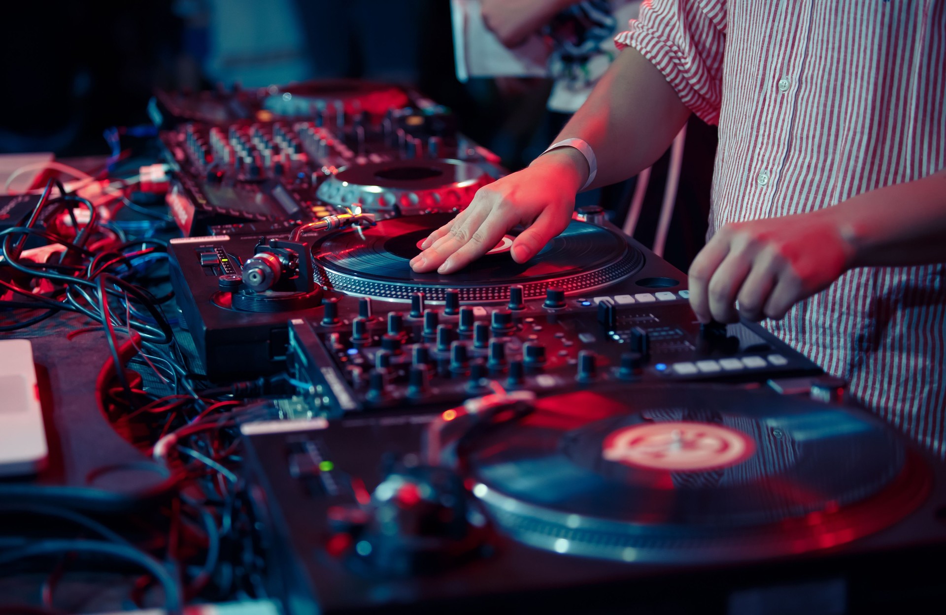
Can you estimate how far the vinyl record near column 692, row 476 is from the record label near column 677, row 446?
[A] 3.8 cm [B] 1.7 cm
[A] 3.8 cm
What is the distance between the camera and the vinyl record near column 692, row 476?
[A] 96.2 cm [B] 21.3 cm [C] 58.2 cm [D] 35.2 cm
[A] 96.2 cm
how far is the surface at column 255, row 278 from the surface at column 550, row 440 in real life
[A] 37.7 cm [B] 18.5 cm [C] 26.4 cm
[A] 37.7 cm
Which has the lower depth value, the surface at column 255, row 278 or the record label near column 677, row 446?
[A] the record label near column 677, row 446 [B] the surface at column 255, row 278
[A] the record label near column 677, row 446
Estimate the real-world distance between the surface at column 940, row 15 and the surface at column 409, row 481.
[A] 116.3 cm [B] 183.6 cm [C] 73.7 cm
[C] 73.7 cm
